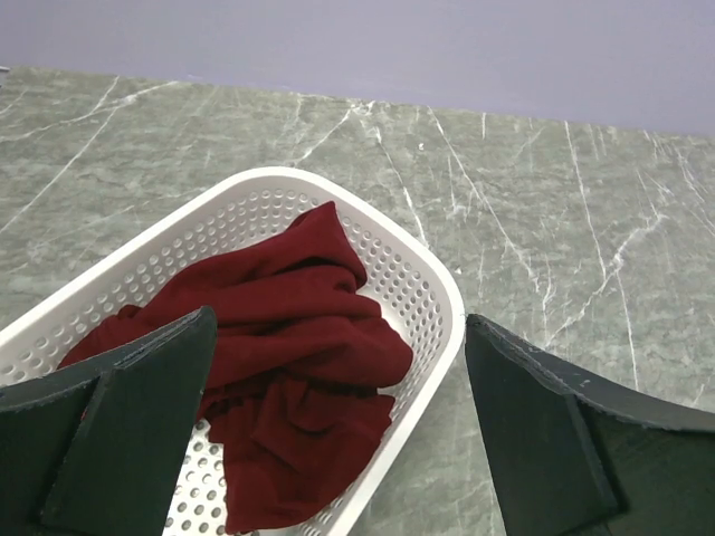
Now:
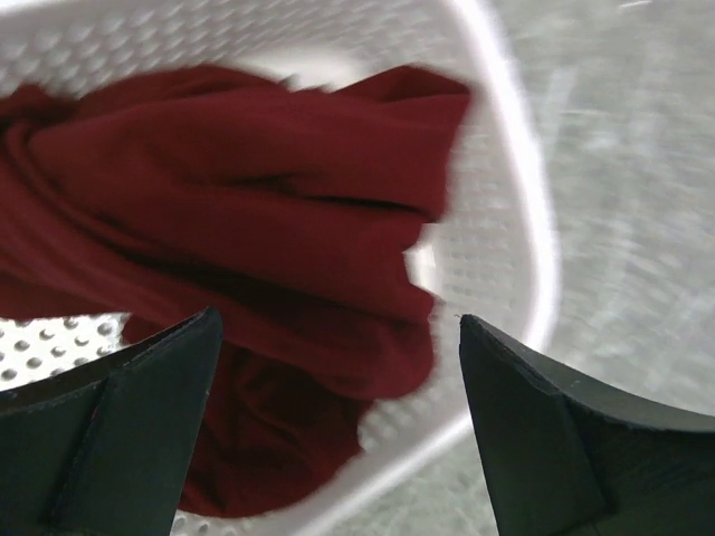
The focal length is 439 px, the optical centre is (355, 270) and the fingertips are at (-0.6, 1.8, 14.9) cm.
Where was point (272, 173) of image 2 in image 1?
[247, 271]
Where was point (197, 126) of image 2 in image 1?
[204, 270]
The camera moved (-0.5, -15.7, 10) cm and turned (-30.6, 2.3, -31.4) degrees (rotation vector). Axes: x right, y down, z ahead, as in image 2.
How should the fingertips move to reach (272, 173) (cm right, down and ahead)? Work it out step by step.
In image 1: (247, 271)
Lens distortion: small
With the camera's turn undone = (247, 271) rotated by (30.6, -2.3, 31.4) degrees = (297, -57)
Shift in y = -57 - 173 = -230 px
Pixels from centre = -57 - 270 = -327 px
Depth = (focal length · move down - pixels from centre · move ahead) / shift = (439 · (-15.7) - (-327) · 10) / (-230) = (-6892.3 - (-3270)) / (-230) = -3622.3 / (-230) = 15.7 cm
Right of the camera = (x - centre x) · depth / focal length = (272 - 355) · 15.7 / 439 = -3.0 cm
Down from the camera = (y - centre y) · depth / focal length = (173 - 270) · 15.7 / 439 = -3.5 cm
From the fingertips = (right, down, depth) - fingertips = (-3.0, -3.5, 15.7) - (-0.6, 1.8, 14.9) = (-2.4, -5.3, 0.8) cm
Would closing now pinch that exact spot? no
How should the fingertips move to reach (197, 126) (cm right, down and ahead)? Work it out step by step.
In image 1: (204, 270)
Lens distortion: small
With the camera's turn undone = (204, 270) rotated by (30.6, -2.3, 31.4) degrees = (250, -91)
Shift in y = -91 - 126 = -217 px
Pixels from centre = -91 - 270 = -361 px
Depth = (focal length · move down - pixels from centre · move ahead) / shift = (439 · (-15.7) - (-361) · 10) / (-217) = (-6892.3 - (-3610)) / (-217) = -3282.3 / (-217) = 15.1 cm
Right of the camera = (x - centre x) · depth / focal length = (197 - 355) · 15.1 / 439 = -5.4 cm
Down from the camera = (y - centre y) · depth / focal length = (126 - 270) · 15.1 / 439 = -5.0 cm
From the fingertips = (right, down, depth) - fingertips = (-5.4, -5.0, 15.1) - (-0.6, 1.8, 14.9) = (-4.8, -6.8, 0.2) cm
Would closing now pinch that exact spot? no
